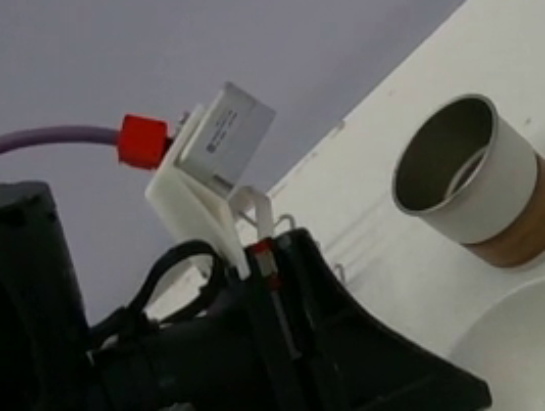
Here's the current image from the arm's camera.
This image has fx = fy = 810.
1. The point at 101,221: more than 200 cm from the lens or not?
No
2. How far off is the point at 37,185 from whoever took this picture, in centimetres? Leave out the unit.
29.5
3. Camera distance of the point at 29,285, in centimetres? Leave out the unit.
27.2
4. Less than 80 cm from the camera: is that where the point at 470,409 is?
Yes
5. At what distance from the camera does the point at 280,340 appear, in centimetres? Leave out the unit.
30.4
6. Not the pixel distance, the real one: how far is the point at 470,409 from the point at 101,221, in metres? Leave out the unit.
0.578
